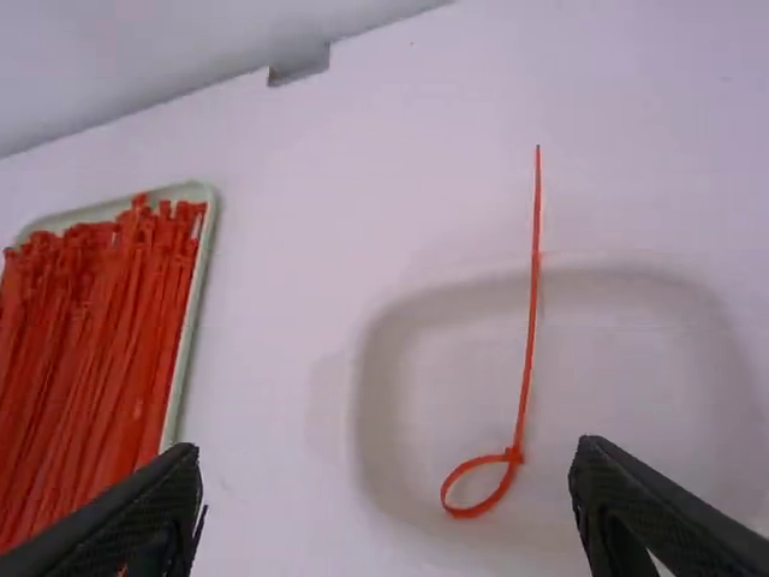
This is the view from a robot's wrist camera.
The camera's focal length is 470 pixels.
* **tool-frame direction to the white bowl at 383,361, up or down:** down
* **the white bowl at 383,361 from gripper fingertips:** 7.0 inches
